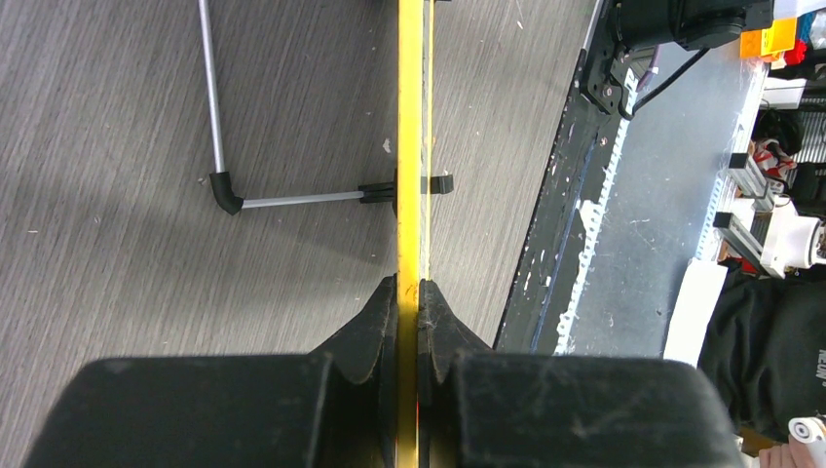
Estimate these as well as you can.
L/R of the thin metal rod at x=219, y=168 w.r.t. gripper = Left.
gripper advance to level with the thin metal rod at x=219, y=168 = 0.105 m.
